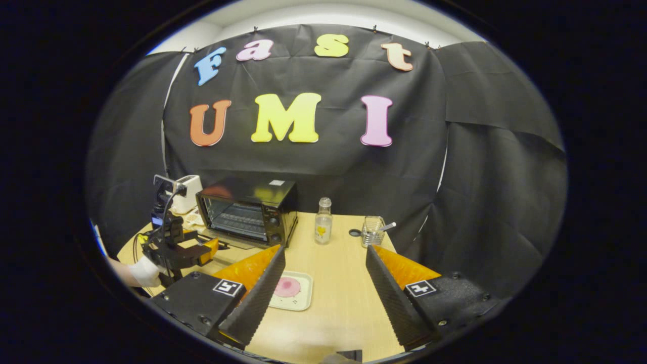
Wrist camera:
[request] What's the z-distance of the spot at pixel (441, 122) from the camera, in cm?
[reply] 69.9 centimetres
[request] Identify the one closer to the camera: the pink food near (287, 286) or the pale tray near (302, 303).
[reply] the pale tray
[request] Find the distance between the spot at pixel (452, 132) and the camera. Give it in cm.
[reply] 66.2 centimetres
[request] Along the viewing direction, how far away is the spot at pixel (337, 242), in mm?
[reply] 559 millimetres
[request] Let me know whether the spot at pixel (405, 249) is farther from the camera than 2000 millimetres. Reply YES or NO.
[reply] NO
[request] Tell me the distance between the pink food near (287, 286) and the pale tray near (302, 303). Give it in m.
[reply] 0.069 metres
